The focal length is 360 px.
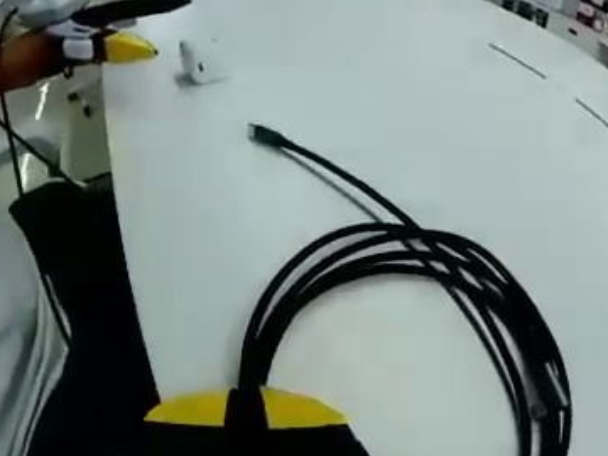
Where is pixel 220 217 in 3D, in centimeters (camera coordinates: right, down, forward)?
(-4.4, -0.6, 18.6)

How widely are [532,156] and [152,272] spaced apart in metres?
0.30

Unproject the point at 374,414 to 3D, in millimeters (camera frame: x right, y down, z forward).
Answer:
(29, 70, 122)

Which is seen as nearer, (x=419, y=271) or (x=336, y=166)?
(x=419, y=271)

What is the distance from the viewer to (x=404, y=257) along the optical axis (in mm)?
172

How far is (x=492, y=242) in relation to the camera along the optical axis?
7.33 inches

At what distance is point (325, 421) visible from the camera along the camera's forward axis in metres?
0.09

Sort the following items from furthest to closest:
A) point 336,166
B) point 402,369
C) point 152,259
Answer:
1. point 336,166
2. point 152,259
3. point 402,369

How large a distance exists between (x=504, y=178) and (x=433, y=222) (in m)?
0.09

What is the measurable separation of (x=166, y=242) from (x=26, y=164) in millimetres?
408

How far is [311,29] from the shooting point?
432mm

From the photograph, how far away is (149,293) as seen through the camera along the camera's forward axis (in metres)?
0.15

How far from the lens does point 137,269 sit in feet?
0.52

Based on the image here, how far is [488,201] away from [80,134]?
1957mm

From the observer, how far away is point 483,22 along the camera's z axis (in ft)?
2.10

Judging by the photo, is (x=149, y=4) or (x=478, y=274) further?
(x=149, y=4)

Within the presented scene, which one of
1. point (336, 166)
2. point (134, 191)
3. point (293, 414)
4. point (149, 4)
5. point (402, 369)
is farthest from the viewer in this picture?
point (149, 4)

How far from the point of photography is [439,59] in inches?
15.26

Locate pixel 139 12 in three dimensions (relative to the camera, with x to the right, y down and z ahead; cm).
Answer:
(-17.2, -24.5, 31.5)

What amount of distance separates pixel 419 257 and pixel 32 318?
0.30 meters

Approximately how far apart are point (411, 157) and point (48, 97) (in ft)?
8.79

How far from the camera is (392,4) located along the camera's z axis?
62.8cm

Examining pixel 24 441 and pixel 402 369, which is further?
pixel 24 441
